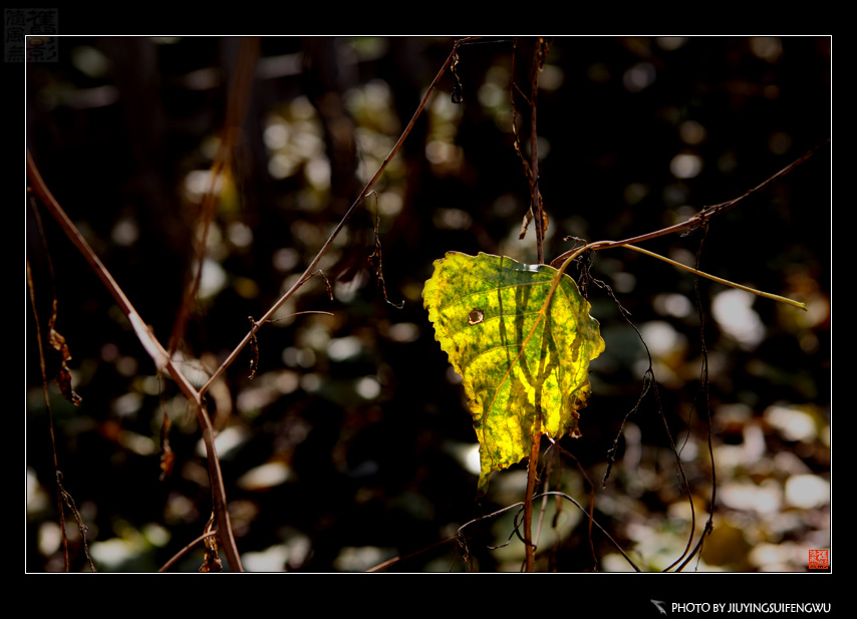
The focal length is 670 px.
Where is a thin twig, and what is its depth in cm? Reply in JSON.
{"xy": [151, 349], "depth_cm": 18.3}
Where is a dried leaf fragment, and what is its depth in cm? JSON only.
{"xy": [62, 361], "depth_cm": 19.1}
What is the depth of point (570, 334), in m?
0.17
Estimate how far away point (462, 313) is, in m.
0.17
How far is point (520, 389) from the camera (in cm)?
17.0
